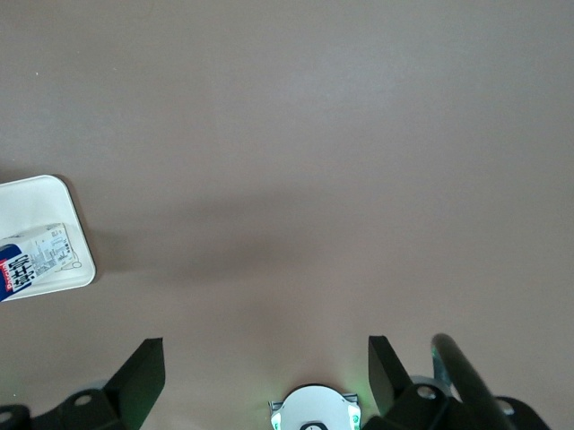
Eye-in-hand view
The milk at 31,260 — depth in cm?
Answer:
55.7 centimetres
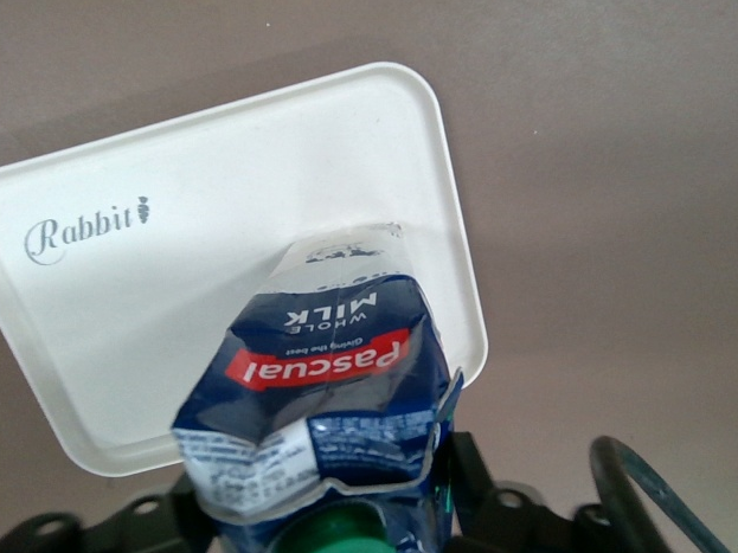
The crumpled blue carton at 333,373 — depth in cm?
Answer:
12.8 centimetres
